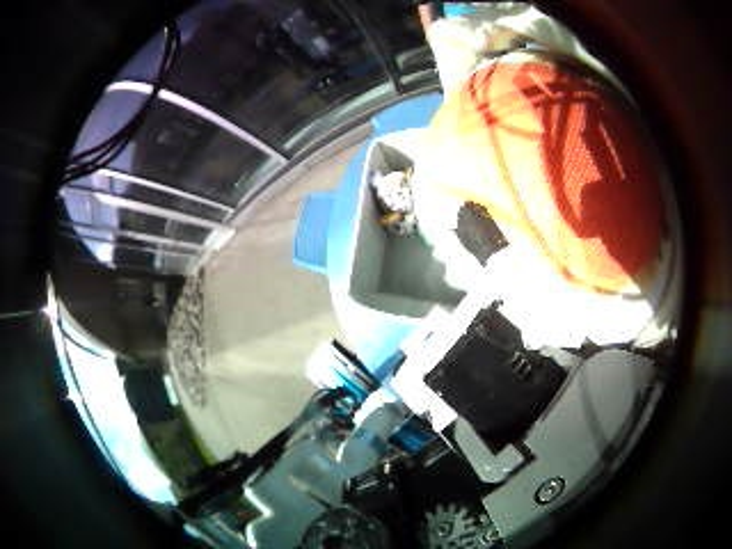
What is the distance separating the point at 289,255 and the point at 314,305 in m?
0.600

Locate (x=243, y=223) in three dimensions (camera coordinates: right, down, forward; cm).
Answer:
(-182.8, -70.6, 221.9)

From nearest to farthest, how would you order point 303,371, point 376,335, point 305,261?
point 376,335 → point 305,261 → point 303,371

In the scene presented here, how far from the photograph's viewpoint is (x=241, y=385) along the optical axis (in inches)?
80.33

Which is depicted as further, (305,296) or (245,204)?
(245,204)

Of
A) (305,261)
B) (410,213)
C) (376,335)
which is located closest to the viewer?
(410,213)

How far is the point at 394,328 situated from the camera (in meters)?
0.425

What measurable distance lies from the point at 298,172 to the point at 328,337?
1705mm

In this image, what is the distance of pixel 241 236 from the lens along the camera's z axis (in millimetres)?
2213

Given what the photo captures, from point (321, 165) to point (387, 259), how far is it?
5.502 ft

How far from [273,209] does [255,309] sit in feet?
4.120

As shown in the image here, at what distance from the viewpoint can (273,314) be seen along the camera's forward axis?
1725 mm

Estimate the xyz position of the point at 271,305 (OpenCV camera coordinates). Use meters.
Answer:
(-1.043, 0.388, 1.751)

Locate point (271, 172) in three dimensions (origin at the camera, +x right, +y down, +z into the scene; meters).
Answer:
(-1.007, -1.037, 1.554)

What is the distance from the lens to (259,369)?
71.22 inches

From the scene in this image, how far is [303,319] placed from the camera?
1.535 metres

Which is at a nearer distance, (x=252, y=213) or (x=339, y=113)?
(x=339, y=113)

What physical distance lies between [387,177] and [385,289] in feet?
0.841

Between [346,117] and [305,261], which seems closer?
[305,261]

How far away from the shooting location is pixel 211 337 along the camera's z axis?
2.591 meters

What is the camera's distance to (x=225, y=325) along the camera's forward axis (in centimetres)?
227.9

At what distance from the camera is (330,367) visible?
0.524 m

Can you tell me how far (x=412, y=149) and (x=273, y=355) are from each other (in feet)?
7.121
